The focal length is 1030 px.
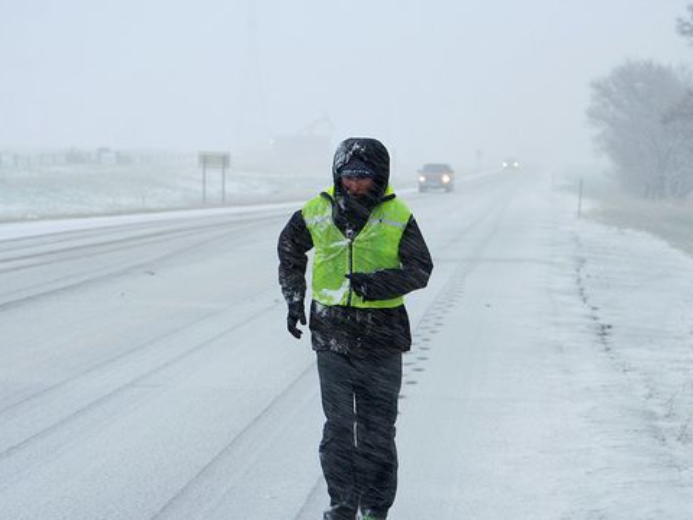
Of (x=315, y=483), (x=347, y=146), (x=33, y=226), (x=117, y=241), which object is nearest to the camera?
(x=347, y=146)

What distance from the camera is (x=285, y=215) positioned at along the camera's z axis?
108 ft

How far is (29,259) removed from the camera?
59.9 ft

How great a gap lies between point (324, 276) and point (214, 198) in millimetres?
50705

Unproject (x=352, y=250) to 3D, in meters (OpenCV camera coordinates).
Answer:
(0.03, -0.04, 4.37)

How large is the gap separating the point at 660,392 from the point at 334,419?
455 centimetres

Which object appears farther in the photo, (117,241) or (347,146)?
(117,241)

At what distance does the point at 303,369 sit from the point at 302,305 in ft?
14.1

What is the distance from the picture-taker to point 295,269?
4.61 metres

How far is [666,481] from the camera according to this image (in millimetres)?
5665

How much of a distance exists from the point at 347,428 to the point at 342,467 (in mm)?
174

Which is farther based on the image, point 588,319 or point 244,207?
point 244,207

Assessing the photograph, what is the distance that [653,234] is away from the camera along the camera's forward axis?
1115 inches

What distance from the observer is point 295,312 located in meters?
4.60

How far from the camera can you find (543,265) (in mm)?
18676

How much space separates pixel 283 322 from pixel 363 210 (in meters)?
7.28

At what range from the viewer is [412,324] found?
37.6 ft

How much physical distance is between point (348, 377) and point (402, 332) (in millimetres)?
302

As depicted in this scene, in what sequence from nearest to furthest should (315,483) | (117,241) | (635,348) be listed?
(315,483), (635,348), (117,241)

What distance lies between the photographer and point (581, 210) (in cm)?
4020

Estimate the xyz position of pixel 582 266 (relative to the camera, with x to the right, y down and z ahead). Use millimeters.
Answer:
(4304, 119, 18610)

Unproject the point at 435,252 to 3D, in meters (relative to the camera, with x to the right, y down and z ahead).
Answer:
(1.81, -0.16, 20.88)

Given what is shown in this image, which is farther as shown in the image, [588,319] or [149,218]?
[149,218]
